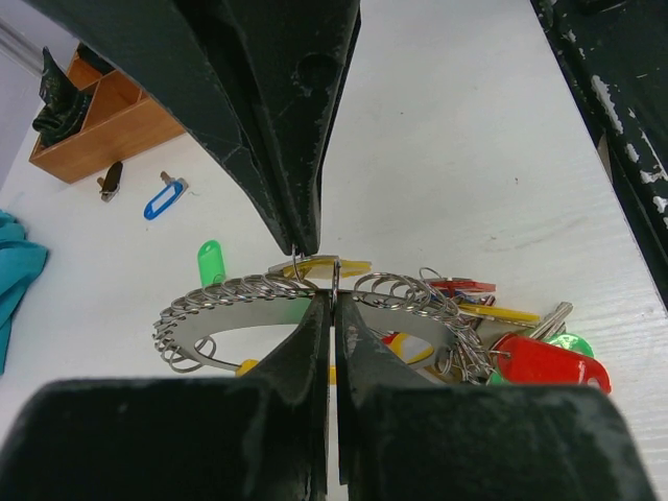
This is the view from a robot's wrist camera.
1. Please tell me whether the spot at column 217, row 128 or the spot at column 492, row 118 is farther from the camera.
The spot at column 492, row 118, it's more distant.
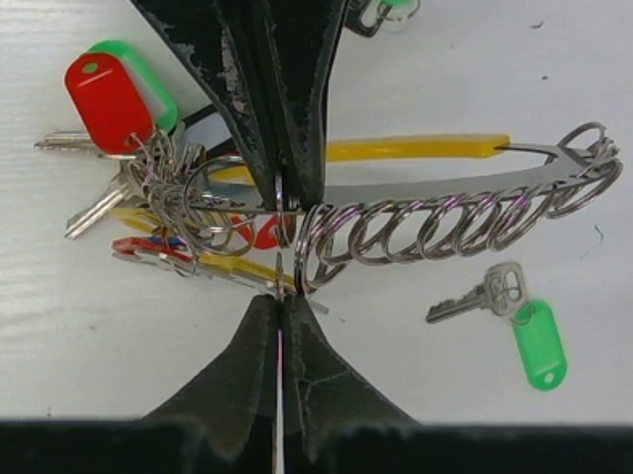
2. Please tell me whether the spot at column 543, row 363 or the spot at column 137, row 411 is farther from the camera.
The spot at column 543, row 363, it's more distant.
